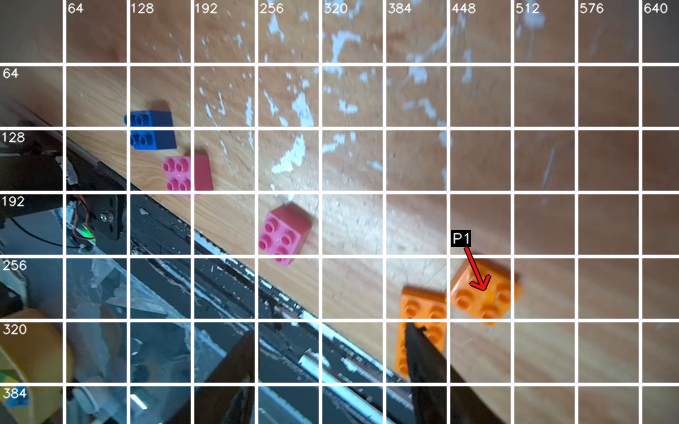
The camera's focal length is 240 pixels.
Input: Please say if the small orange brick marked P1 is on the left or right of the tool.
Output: right
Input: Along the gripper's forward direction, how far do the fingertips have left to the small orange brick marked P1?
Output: 0.049 meters
